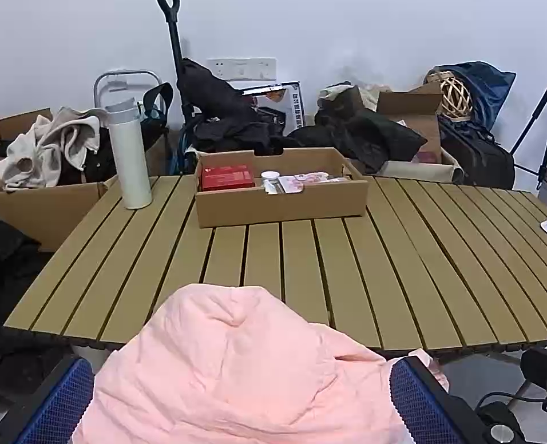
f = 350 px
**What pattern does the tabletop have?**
Parallel slats with dark gaps

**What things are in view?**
Table, pink fabric, white bottle, open boxes, small white jar, red box, bags, wall sockets

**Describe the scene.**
A tan slatted table stands in a room with a plain pale wall, with crumpled pink fabric at its near edge. A white bottle and an open box of small items sit toward the back of the table. Behind it are bags, cardboard boxes and piles of cloth.

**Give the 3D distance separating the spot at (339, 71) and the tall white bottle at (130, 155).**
~88.5 cm.

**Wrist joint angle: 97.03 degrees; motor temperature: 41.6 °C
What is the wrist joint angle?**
97.03 degrees

